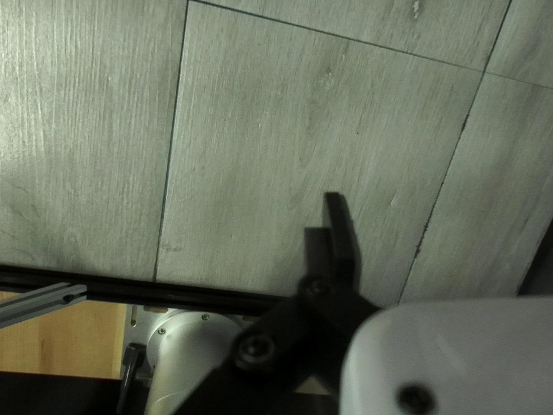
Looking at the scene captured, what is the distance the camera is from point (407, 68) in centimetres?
41.7

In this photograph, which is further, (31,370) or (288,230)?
(31,370)

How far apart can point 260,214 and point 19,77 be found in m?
0.27

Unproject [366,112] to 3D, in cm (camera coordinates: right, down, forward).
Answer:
(9.6, -10.1, 43.3)

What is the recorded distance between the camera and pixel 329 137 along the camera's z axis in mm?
440

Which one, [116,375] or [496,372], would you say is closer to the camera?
[496,372]

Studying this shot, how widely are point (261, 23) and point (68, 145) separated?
8.90 inches

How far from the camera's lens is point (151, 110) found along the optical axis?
414 millimetres

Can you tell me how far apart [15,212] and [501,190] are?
54.4 centimetres

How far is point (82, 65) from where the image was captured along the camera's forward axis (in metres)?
0.39

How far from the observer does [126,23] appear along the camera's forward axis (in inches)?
15.01

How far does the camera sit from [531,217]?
1.643ft

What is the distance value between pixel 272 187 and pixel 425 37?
220 millimetres

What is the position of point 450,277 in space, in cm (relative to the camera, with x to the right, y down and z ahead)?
(22.6, 9.1, 52.8)

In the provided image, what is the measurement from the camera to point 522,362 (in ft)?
0.23

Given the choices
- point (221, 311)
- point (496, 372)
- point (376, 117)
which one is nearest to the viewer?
point (496, 372)

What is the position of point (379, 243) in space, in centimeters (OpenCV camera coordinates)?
(12.6, 4.3, 49.8)

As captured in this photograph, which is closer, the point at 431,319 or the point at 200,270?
the point at 431,319

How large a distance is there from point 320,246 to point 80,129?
0.36 metres

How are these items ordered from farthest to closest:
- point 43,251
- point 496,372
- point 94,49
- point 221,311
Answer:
point 221,311
point 43,251
point 94,49
point 496,372

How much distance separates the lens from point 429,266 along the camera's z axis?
0.52 m

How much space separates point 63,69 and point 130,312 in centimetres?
27.8

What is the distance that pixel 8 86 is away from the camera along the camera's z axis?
0.40 metres
